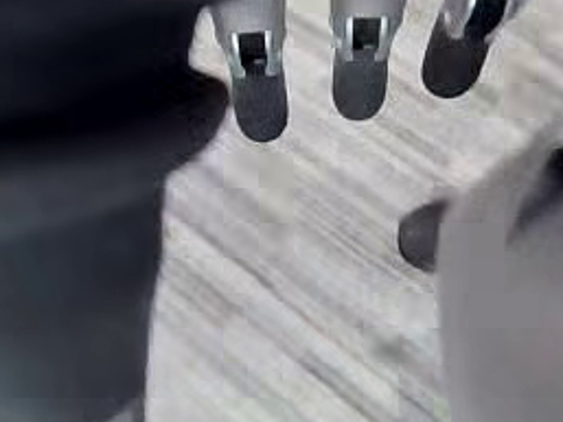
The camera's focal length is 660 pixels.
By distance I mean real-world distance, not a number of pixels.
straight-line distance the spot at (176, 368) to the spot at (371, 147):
31 cm
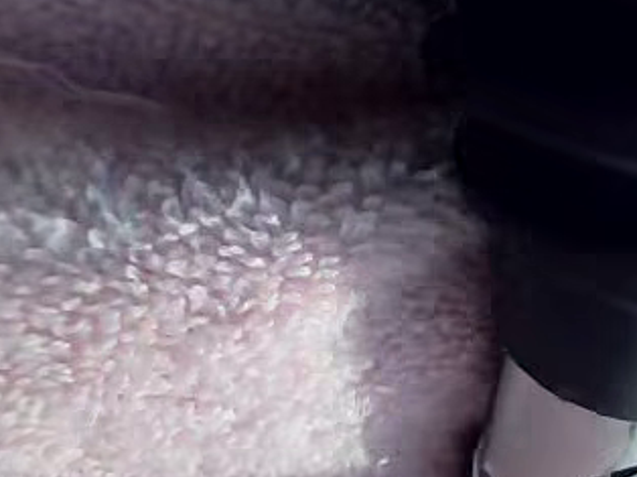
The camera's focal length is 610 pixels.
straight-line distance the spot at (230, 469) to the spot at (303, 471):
1 cm
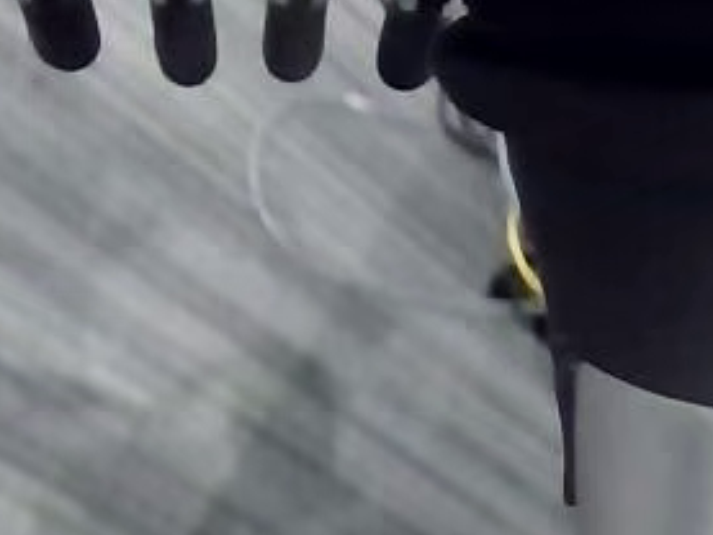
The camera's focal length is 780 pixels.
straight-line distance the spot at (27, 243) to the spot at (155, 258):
11 cm
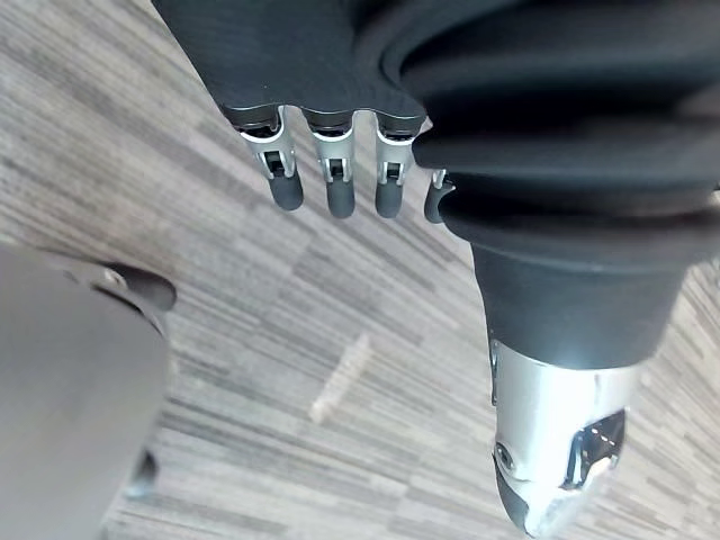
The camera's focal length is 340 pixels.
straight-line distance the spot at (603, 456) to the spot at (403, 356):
59 cm
